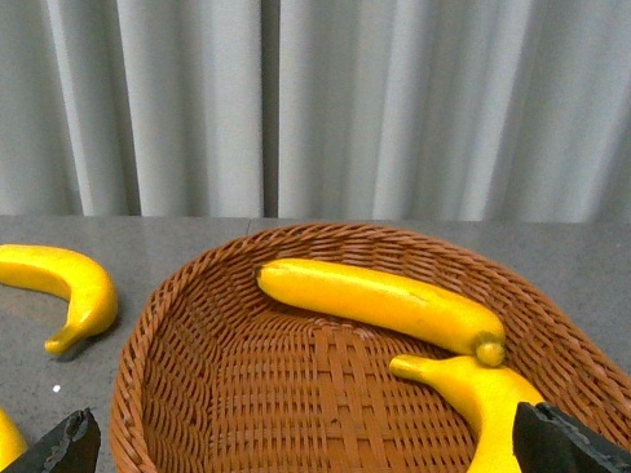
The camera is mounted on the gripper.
If the goal is to get the curved banana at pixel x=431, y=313 nearer the photo's vertical midline, should I tap its right or left side?

right

Is there more horizontal room between the curved banana and the right edge of the photo than between it and the left edge?

no

